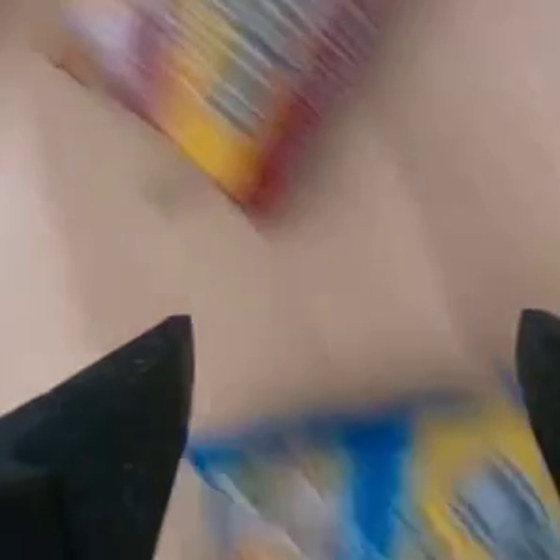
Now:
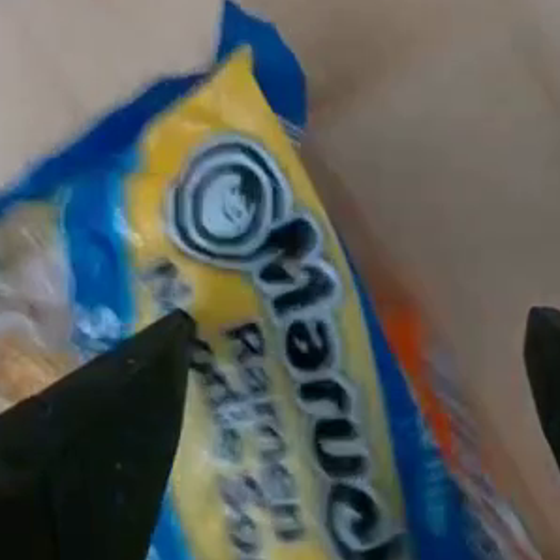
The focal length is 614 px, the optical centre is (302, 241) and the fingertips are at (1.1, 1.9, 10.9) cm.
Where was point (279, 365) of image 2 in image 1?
out of view
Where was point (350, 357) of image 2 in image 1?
out of view
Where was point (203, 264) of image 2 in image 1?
[473, 537]
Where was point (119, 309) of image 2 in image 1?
[381, 550]
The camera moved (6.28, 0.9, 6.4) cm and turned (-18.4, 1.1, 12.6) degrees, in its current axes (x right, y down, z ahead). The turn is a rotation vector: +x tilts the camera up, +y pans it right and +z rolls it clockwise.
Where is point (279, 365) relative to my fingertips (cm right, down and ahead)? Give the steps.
Match in image 1: out of view, so can't triangulate
Depth ≈ 10.1 cm
Right of the camera = (x - centre x) × depth / focal length = (279 - 302) × 10.1 / 614 = -0.4 cm
Down from the camera = (y - centre y) × depth / focal length = (365 - 241) × 10.1 / 614 = 2.0 cm
From the fingertips = (right, down, depth) - fingertips = (-0.4, 2.0, 10.1) - (1.1, 1.9, 10.9) = (-1.5, 0.1, -0.8) cm
Between the fingers? yes
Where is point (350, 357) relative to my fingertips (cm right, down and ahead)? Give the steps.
Match in image 1: out of view, so can't triangulate
Depth ≈ 9.8 cm
Right of the camera = (x - centre x) × depth / focal length = (350 - 302) × 9.8 / 614 = 0.8 cm
Down from the camera = (y - centre y) × depth / focal length = (357 - 241) × 9.8 / 614 = 1.9 cm
From the fingertips = (right, down, depth) - fingertips = (0.8, 1.9, 9.8) - (1.1, 1.9, 10.9) = (-0.3, 0.0, -1.1) cm
Between the fingers? yes
